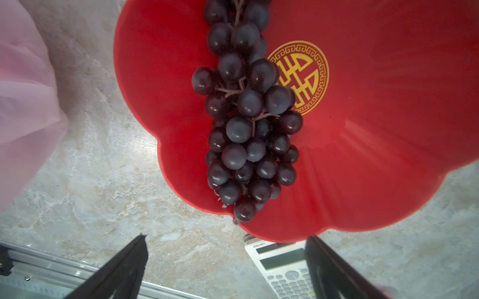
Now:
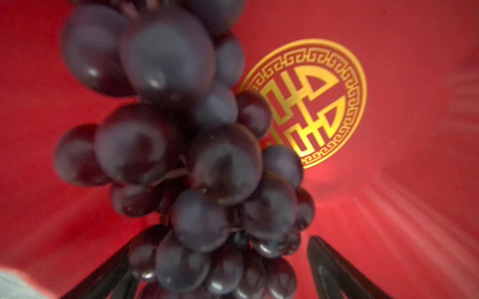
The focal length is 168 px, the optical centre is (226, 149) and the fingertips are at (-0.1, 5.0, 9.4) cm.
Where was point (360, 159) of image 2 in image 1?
[332, 110]
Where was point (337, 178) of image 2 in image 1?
[321, 124]
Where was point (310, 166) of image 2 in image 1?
[304, 114]
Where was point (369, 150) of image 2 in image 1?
[336, 104]
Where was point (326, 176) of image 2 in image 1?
[313, 122]
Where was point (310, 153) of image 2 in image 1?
[302, 105]
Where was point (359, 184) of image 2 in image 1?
[335, 129]
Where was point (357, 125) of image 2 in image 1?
[327, 87]
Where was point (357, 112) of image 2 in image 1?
[326, 78]
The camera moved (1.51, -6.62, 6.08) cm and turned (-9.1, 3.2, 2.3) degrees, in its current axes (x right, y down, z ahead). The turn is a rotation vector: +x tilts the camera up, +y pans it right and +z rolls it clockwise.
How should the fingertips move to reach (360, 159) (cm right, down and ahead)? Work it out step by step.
Match in image 1: (332, 110)
Lens distortion: small
Corrected for the turn = (332, 110) rotated by (9.1, -3.2, -2.3) degrees = (322, 78)
Disparity in y = 78 − 159 = -81 px
Pixels from centre = 78 − 149 = -71 px
Depth = (focal length × move down − pixels from centre × move ahead) ÷ disparity = (168 × (-6.62) − (-71) × 6.08) ÷ (-81) = (-1112.16 − (-431.68)) ÷ (-81) = -680.48 ÷ (-81) = 8.4 cm
Right of the camera = (x − centre x) × depth ÷ focal length = (360 − 226) × 8.4 ÷ 168 = 6.7 cm
Down from the camera = (y − centre y) × depth ÷ focal length = (159 − 149) × 8.4 ÷ 168 = 0.5 cm
From the fingertips = (right, down, depth) − fingertips = (6.7, 0.5, 8.4) − (-0.1, 5.0, 9.4) = (6.8, -4.5, -1.0) cm
Would the fingertips close on that exact spot? no
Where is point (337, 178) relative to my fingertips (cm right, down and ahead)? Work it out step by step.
Match in image 1: (321, 124)
Lens distortion: small
Corrected for the turn = (321, 124) rotated by (9.1, -3.2, -2.3) degrees = (311, 93)
Disparity in y = 93 − 178 = -85 px
Pixels from centre = 93 − 149 = -56 px
Depth = (focal length × move down − pixels from centre × move ahead) ÷ disparity = (168 × (-6.62) − (-56) × 6.08) ÷ (-85) = (-1112.16 − (-340.48)) ÷ (-85) = -771.68 ÷ (-85) = 9.1 cm
Right of the camera = (x − centre x) × depth ÷ focal length = (337 − 226) × 9.1 ÷ 168 = 6.0 cm
Down from the camera = (y − centre y) × depth ÷ focal length = (178 − 149) × 9.1 ÷ 168 = 1.6 cm
From the fingertips = (right, down, depth) − fingertips = (6.0, 1.6, 9.1) − (-0.1, 5.0, 9.4) = (6.1, -3.4, -0.3) cm
Would the fingertips close on that exact spot? no
